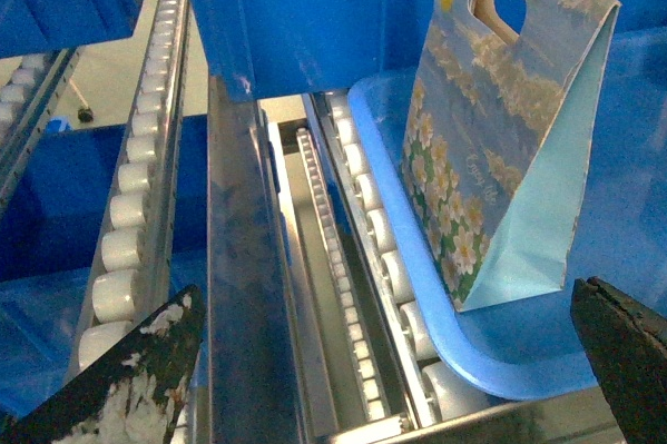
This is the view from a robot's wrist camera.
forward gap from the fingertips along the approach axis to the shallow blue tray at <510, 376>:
4.4 cm
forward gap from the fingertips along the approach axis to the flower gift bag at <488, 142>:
10.0 cm
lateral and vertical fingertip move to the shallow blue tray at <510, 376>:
right 5.5 cm; down 8.8 cm
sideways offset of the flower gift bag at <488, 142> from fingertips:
right 4.9 cm
